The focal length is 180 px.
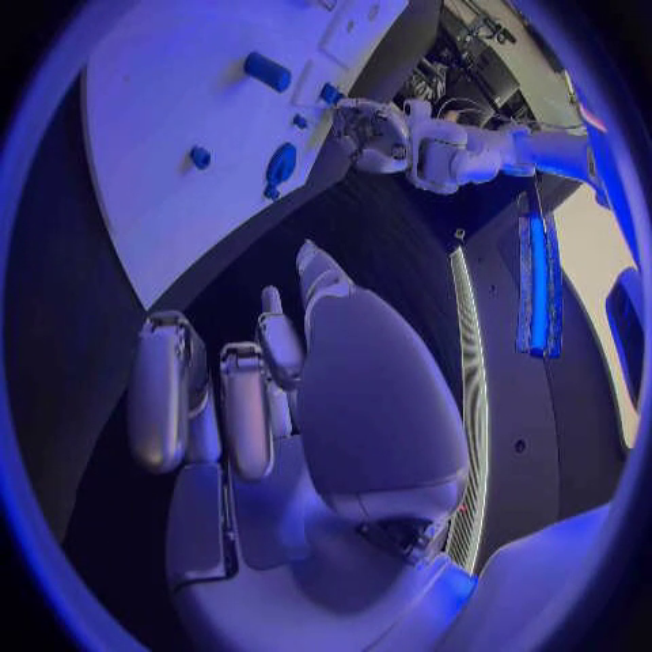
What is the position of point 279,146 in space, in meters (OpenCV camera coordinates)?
(-0.060, -0.205, 0.209)

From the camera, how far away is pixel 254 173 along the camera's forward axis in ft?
0.682

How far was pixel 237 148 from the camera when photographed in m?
0.147

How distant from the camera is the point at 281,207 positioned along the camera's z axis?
0.384 m

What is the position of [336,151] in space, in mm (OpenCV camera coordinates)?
(41, -386, 417)

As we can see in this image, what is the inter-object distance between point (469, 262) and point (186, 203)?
285.2 cm

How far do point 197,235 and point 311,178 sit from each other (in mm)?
349

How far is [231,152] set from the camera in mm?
144

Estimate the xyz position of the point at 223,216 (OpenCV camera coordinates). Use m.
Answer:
(-0.133, -0.119, 0.211)

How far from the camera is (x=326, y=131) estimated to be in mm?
286

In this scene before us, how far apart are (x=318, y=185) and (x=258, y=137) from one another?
40.1 centimetres

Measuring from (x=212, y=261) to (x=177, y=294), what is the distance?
2.90 inches

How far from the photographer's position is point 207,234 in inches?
7.94

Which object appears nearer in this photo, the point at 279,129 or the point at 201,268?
the point at 279,129

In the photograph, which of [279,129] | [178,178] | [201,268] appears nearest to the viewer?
[178,178]

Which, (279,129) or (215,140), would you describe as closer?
(215,140)

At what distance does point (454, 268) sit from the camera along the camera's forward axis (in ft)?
6.785

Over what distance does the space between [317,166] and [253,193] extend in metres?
0.234

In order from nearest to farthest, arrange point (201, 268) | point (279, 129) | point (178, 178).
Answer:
point (178, 178) → point (279, 129) → point (201, 268)

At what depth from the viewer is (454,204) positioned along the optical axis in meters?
2.122

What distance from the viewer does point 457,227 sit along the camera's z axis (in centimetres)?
221.6

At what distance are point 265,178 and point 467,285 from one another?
7.741 feet
